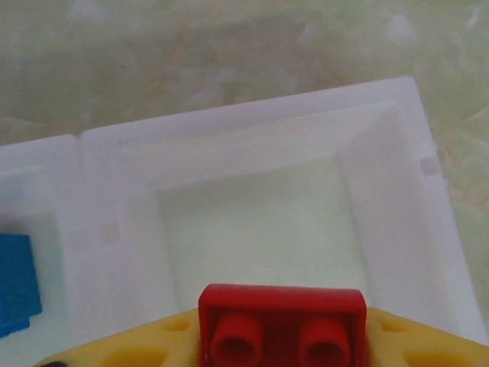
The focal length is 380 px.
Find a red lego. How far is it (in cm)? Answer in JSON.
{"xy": [283, 337], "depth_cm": 7.3}
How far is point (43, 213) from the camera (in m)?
0.18
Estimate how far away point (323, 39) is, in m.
0.23
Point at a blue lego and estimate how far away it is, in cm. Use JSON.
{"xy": [2, 286], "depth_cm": 15.5}
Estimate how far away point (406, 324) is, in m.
0.08
